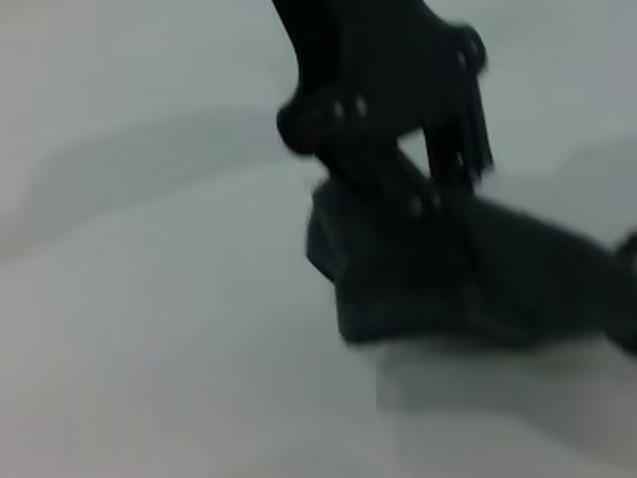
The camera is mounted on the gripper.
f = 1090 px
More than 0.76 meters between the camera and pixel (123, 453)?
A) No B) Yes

A)

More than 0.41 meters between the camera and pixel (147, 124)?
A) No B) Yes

B)

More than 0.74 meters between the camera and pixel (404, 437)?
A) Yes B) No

B)

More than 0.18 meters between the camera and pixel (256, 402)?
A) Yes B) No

A)

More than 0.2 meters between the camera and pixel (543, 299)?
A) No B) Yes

B)

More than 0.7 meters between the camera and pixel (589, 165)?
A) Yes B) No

B)

